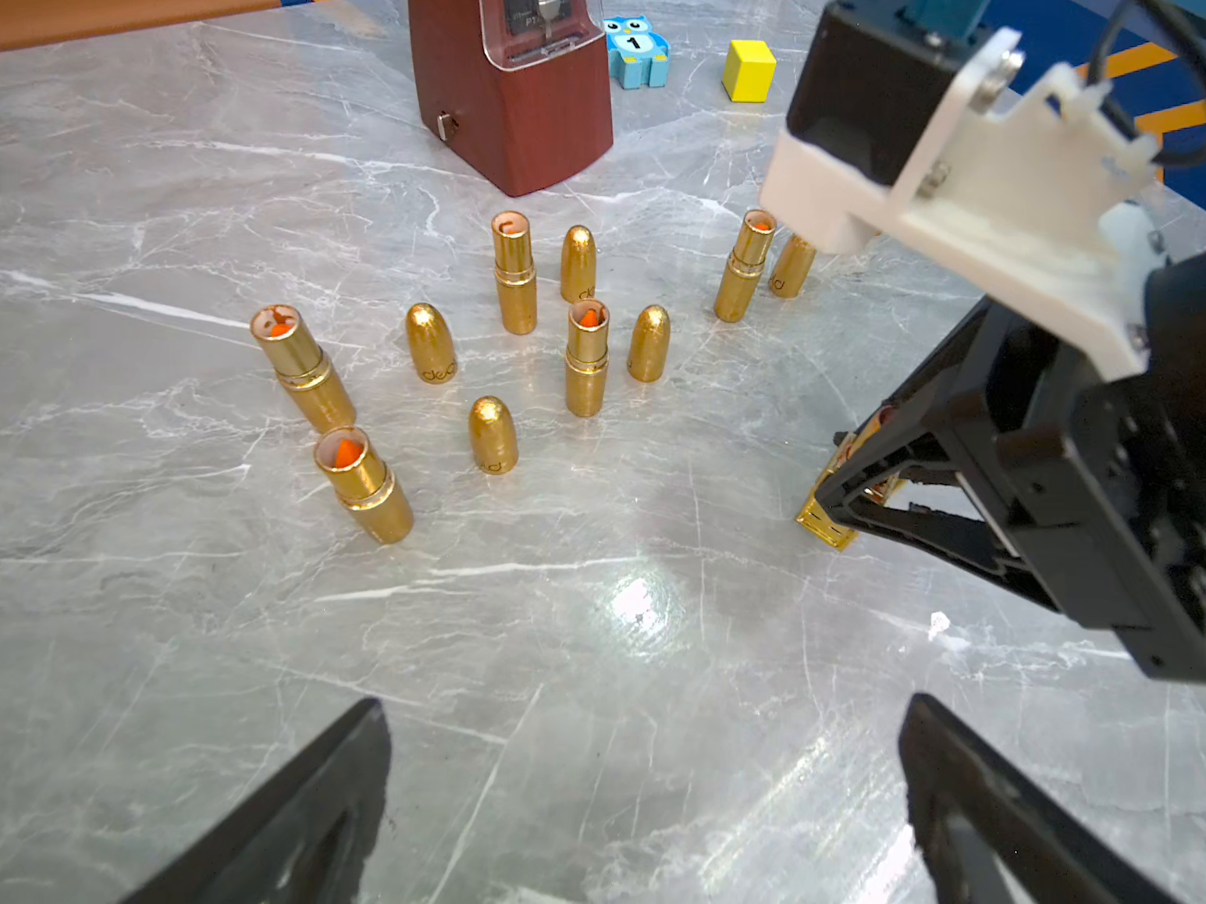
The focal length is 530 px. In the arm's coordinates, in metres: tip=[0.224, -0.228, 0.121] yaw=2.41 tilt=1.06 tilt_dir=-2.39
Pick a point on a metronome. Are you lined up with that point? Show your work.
Metronome: pixel (515, 130)
Spot straight below the gripper: (602, 760)
Offset right in the image ≈ -0.067 m
Offset up in the image ≈ 0.285 m
Image right, in the arm's axes = (cos(yaw), sin(yaw)) = (cos(2.41), sin(2.41)) = (-0.744, 0.668)
Image up, in the arm's axes = (-sin(yaw), cos(yaw)) = (-0.668, -0.744)
Move = offset right × image right + offset up × image up = -0.067 × (-0.744, 0.668) + 0.285 × (-0.668, -0.744) = (-0.141, -0.257) m
New position = tip + move = (0.224, -0.228) + (-0.141, -0.257) = (0.083, -0.485) m
Distance to move = √((-0.141)² + (-0.257)²) = 0.293 m
Lined up (within 0.02 m)? 0.293 ≥ 0.02, so no
